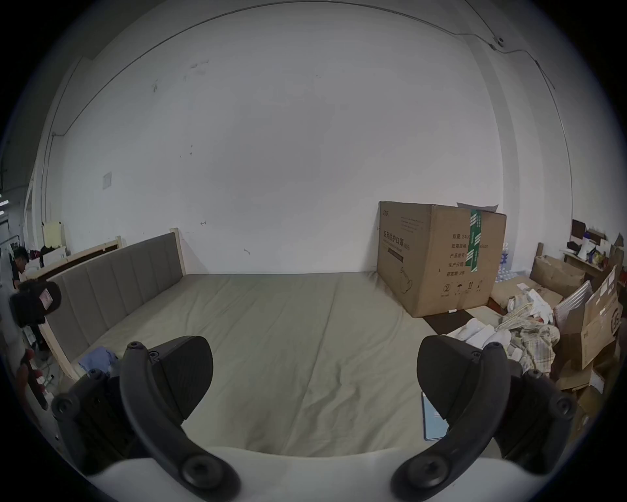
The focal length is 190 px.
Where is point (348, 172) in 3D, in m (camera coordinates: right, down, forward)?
(0.227, -0.510, 1.125)

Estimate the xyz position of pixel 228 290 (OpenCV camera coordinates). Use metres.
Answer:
(-0.507, 0.232, 1.019)

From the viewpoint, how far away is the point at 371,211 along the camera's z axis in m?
1.193

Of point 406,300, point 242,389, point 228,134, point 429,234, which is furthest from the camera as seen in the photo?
point 228,134

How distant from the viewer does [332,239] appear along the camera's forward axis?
1239 millimetres

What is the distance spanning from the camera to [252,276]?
1.239 metres

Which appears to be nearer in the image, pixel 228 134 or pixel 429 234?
pixel 429 234

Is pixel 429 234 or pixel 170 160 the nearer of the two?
pixel 429 234

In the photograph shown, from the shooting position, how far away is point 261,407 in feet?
1.168

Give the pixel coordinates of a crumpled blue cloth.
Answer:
(98, 360)

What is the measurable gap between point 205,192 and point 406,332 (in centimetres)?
144.2

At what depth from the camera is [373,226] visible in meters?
1.220

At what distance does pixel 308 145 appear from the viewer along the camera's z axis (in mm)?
1075

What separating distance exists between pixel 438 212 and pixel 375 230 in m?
0.633

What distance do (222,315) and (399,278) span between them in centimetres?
89.5

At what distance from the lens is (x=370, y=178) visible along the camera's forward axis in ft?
3.719

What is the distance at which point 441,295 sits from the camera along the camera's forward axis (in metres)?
0.685

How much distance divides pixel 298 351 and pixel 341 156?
111.7cm
